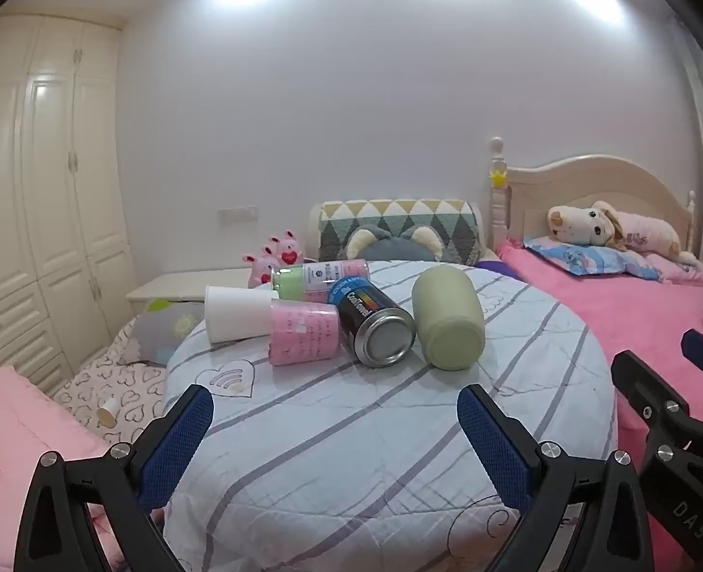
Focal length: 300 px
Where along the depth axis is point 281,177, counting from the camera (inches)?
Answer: About 53.1 inches
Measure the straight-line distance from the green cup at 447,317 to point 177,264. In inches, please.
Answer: About 71.4 inches
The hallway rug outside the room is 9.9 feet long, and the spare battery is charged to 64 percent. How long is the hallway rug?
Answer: The hallway rug is 9.9 feet long.
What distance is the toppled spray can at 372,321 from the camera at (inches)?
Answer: About 10.4 inches
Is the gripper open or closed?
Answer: The gripper is open.
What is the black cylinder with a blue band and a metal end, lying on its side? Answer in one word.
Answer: Can
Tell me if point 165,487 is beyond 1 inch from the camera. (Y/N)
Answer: Y
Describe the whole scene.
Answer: A gripper with dark blue pads faces a round surface covered with a white quilted cloth, where several cylindrical containers lie on their sides. Behind it is a bedroom with cream cabinets on the left and a bed with pink bedding and plush toys on the right. A patterned cushion and some pink toys are also visible against the plain wall.
